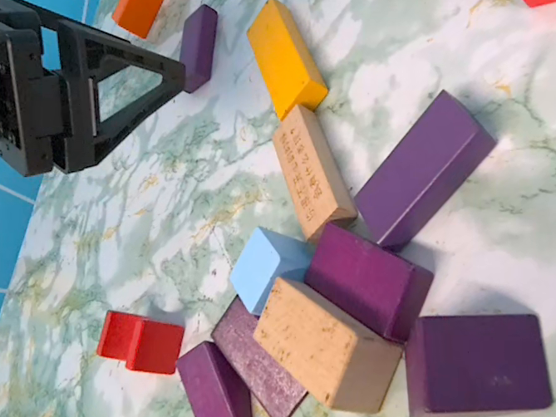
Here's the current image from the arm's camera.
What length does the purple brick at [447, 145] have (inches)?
2.3

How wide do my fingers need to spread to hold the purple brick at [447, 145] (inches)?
1.2

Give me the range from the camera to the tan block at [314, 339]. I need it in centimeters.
21.9

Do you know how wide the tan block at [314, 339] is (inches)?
1.2

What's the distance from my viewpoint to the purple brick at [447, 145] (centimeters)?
21.8

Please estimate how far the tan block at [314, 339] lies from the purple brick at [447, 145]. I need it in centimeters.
8.8

